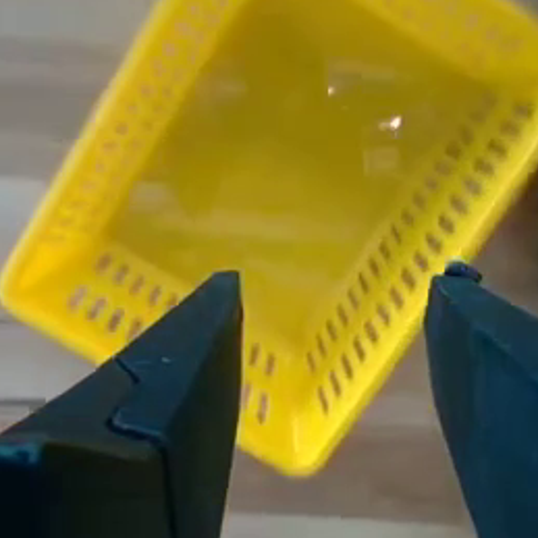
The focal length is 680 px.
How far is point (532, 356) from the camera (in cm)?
7.6
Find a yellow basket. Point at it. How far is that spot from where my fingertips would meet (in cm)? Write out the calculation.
Where the fingertips would meet: at (341, 298), depth ≈ 10.9 cm
Yellow basket: at (341, 98), depth ≈ 24.9 cm
Ahead = object depth - fingertip depth = 24.9 - 10.9 = 14.0 cm
Right of the fingertips ≈ 1.4 cm
Down from the fingertips ≈ -5.0 cm
Distance = √(ahead² + right² + down²) = √(14.0² + 1.4² + (-5.0)²) = 14.9 cm
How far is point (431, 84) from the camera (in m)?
0.247
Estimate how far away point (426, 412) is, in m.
0.271
